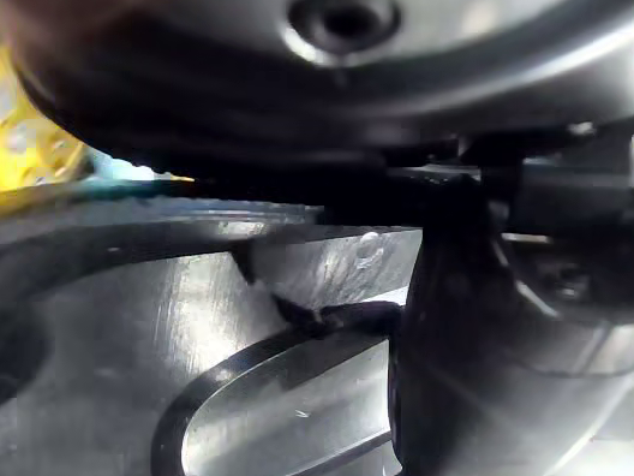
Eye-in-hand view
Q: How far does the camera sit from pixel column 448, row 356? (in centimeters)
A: 6.4 cm.
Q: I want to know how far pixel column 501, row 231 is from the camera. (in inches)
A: 2.1 in.
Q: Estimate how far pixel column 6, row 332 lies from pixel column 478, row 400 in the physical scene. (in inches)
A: 3.4 in.
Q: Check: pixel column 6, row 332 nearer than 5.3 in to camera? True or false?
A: True.
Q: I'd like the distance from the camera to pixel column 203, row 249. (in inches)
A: 2.8 in.
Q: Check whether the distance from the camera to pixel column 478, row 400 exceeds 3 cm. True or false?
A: True.
